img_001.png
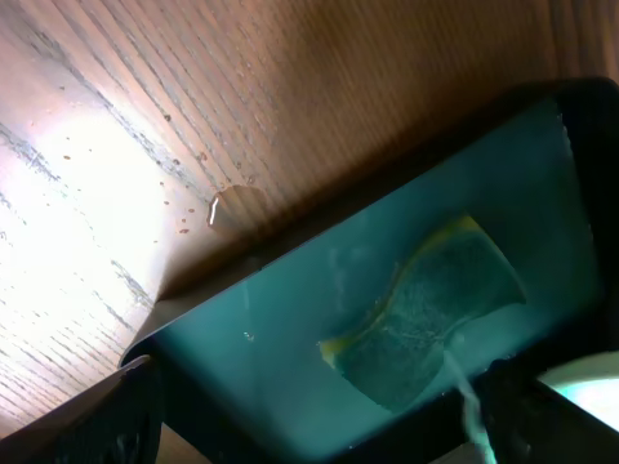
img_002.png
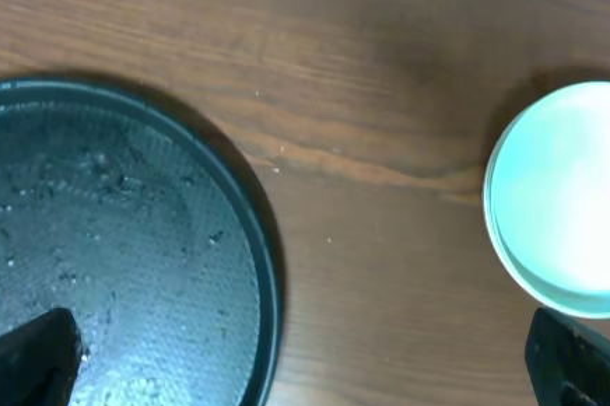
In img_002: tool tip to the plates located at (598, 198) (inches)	15.2
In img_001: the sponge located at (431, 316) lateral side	right
